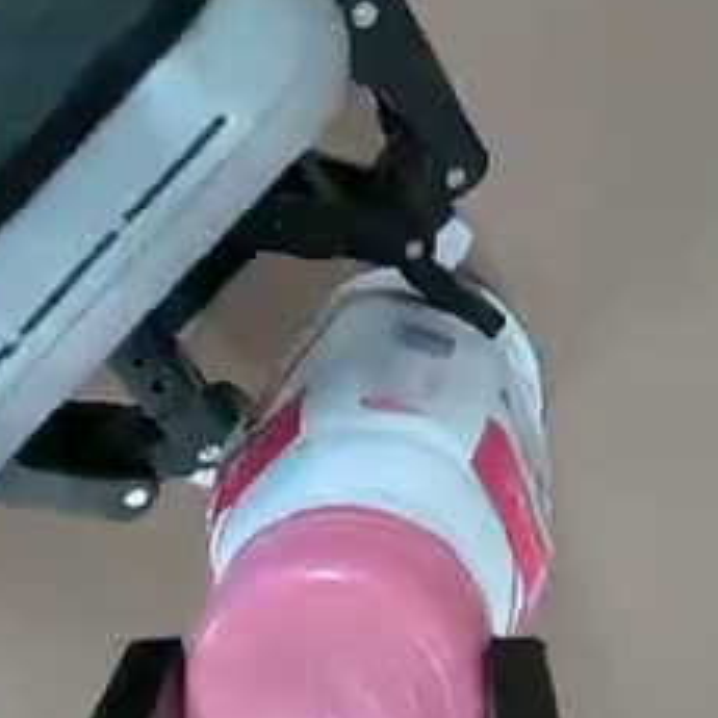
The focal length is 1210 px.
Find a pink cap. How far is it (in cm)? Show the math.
Position in the image: (338, 703)
Opposite edges: (188, 675), (482, 685)
Span in the image = sqrt((482 - 188)^2 + (685 - 675)^2) = 294 px
Real span ≈ 3.4 cm
Distance = focal length * real span / span in the image = 1210 * 3.4 / 294 = 14.0 cm
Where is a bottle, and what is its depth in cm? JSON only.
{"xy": [382, 510], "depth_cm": 15.4}
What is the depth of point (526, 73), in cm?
32.9
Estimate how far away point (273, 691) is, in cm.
13.8
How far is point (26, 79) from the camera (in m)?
0.12
